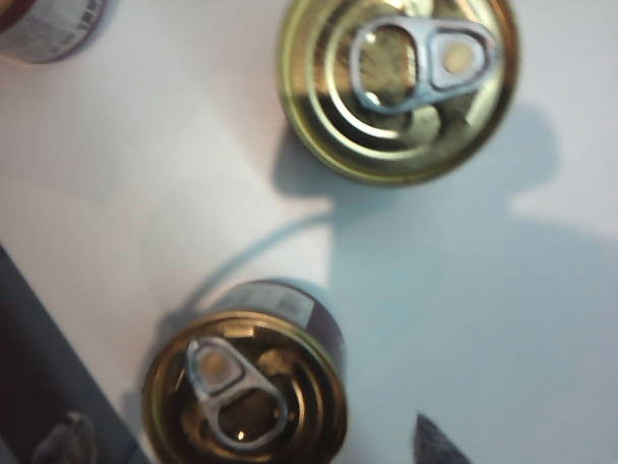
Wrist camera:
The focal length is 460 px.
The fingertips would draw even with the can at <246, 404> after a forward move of 1.6 centimetres.
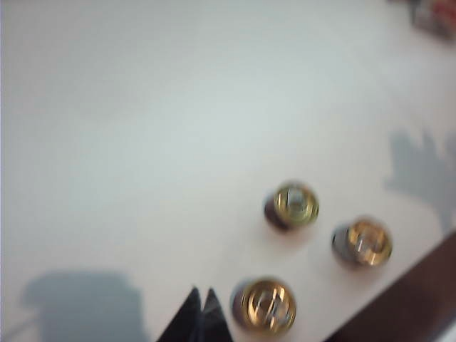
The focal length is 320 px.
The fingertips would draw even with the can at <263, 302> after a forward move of 14.9 centimetres.
